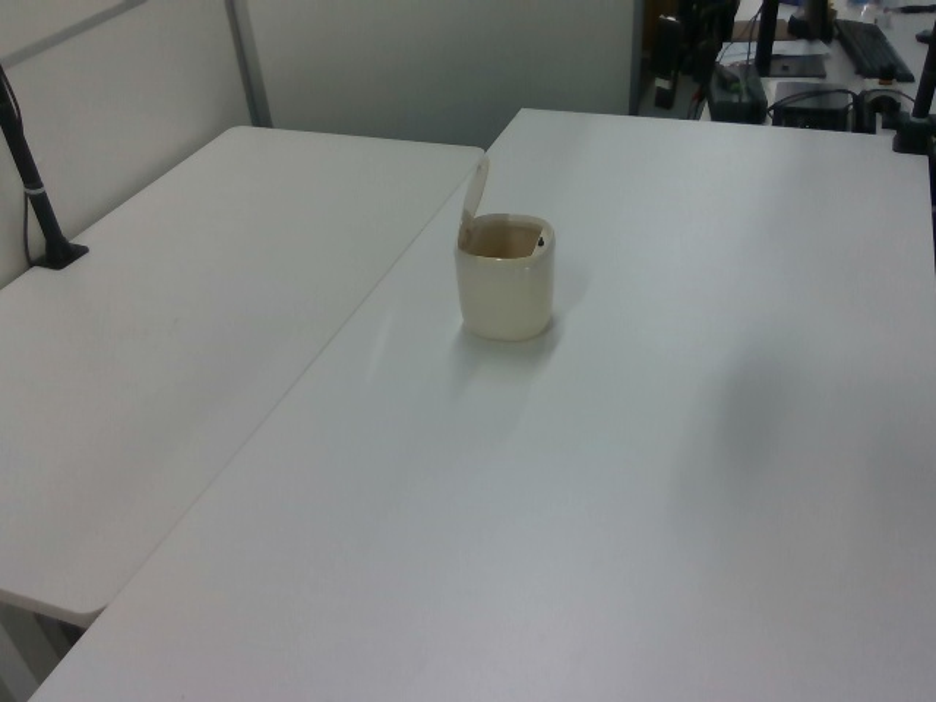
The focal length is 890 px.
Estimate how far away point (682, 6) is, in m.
0.95
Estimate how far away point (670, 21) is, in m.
0.93
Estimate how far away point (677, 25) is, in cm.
92.9
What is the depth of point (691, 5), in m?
0.94
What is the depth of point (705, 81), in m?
1.06
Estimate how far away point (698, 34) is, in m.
0.96
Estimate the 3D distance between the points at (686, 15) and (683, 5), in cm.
1.1
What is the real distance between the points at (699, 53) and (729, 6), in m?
0.06
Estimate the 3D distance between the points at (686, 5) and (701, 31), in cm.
3.5
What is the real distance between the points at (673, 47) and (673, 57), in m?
0.01
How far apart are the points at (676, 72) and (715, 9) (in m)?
0.09
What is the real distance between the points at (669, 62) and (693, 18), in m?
0.05
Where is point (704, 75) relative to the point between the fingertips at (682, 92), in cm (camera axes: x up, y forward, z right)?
2.6, 1.9, 3.1
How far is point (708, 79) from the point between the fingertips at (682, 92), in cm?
4.5
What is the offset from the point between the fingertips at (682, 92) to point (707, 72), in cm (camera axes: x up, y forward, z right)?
2.8, 1.5, 3.3
